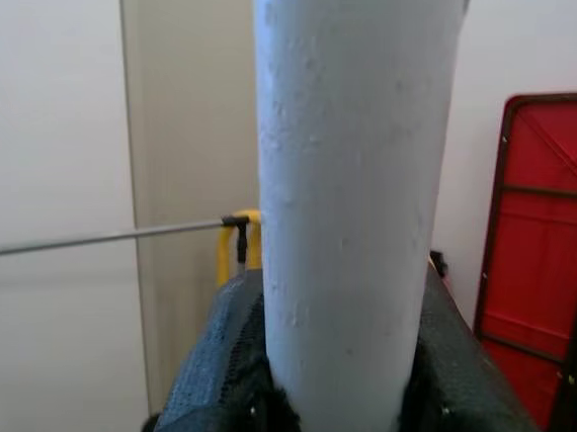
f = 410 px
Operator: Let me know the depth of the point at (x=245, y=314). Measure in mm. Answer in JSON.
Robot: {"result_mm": 69}
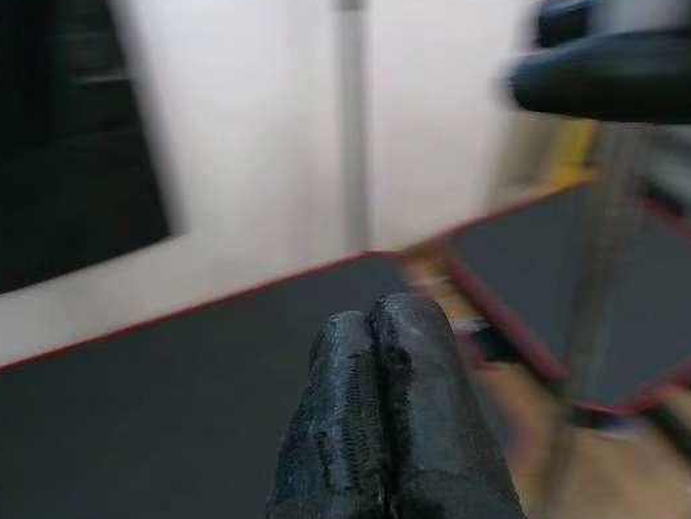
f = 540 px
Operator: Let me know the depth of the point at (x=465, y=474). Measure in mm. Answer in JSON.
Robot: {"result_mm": 61}
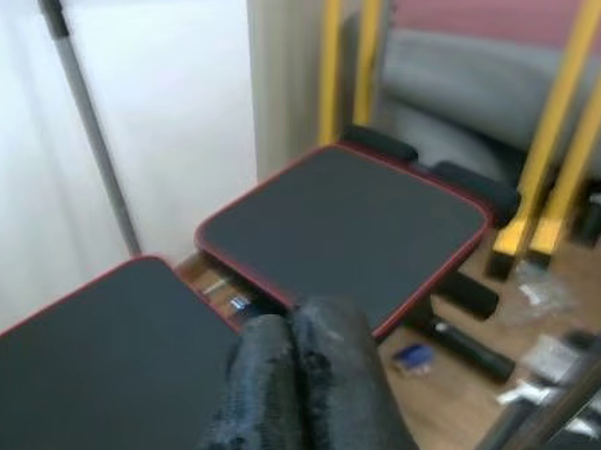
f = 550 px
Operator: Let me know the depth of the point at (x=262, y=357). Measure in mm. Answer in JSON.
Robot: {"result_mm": 80}
